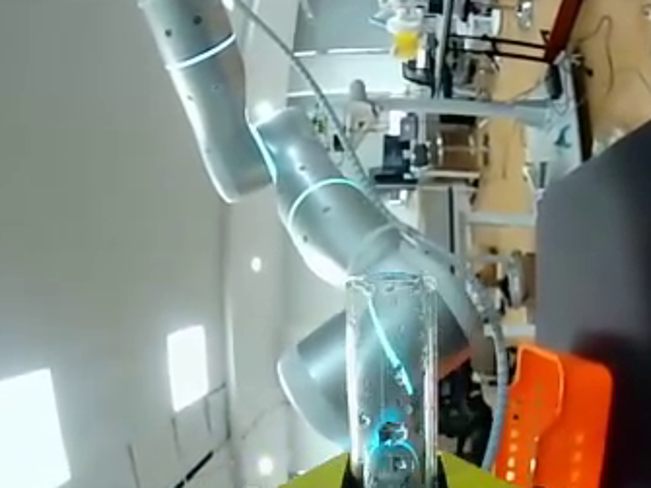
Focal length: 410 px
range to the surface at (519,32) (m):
2.8
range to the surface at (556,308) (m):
0.5
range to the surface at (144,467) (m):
2.3
